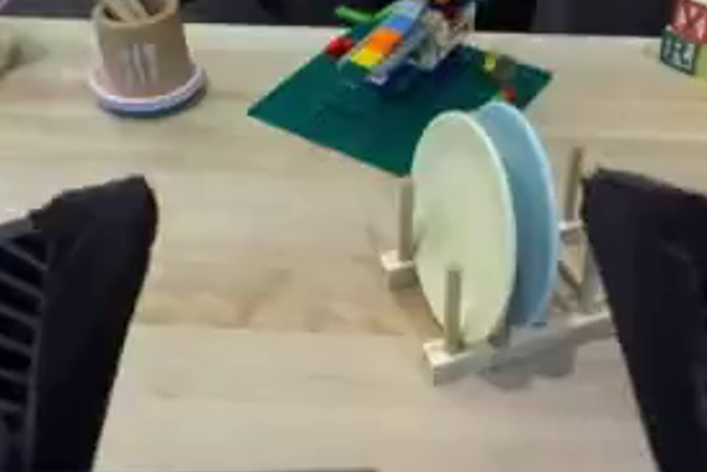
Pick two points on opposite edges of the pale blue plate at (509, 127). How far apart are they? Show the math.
Real size ≈ 10.5 cm
Opposite edges: (507, 104), (541, 323)
Size in pixels = sqrt((541 - 507)^2 + (323 - 104)^2) = 222 px
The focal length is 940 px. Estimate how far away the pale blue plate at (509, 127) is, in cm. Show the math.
Depth = focal length * real size / size in pixels = 940 * 10.5 / 222 = 44.5 cm
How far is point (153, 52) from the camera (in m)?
0.635
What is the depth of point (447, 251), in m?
0.483
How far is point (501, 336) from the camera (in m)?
0.466
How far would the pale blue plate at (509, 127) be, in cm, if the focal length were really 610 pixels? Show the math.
Depth = focal length * real size / size in pixels = 610 * 10.5 / 222 = 28.9 cm
